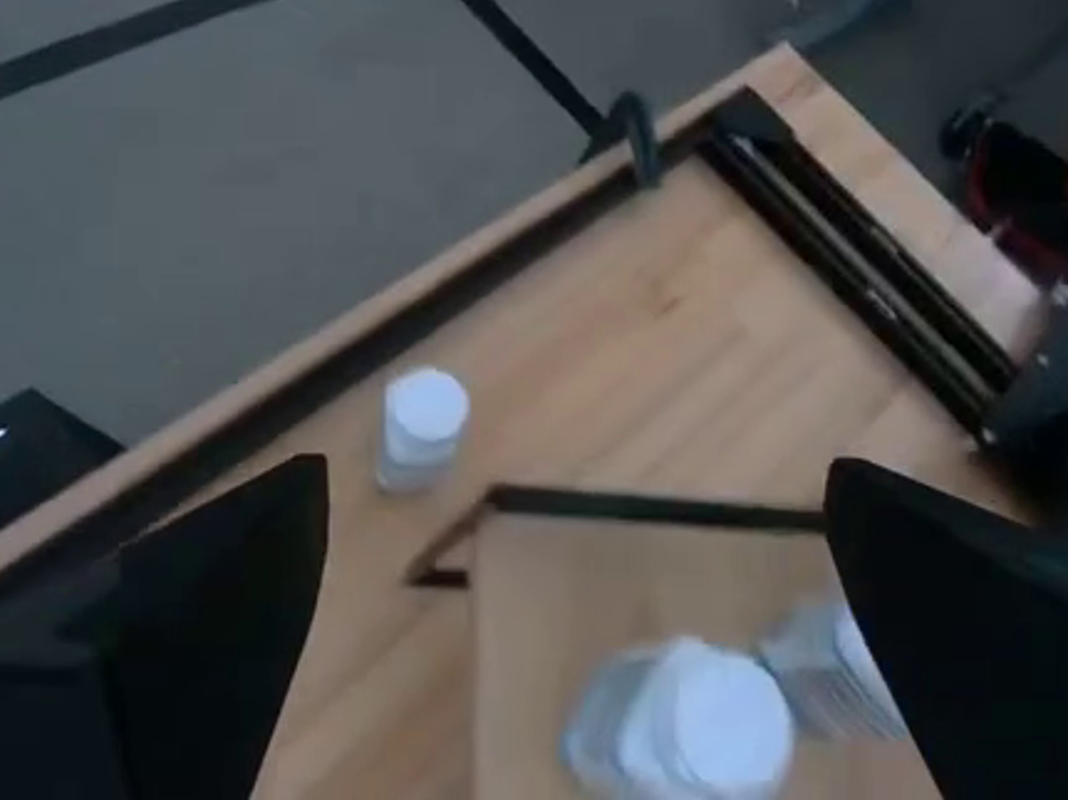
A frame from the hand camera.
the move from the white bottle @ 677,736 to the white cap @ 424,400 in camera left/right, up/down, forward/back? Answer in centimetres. left by 9.3 centimetres, then up by 8.7 centimetres, then forward by 18.0 centimetres
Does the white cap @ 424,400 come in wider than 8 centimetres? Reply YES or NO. NO
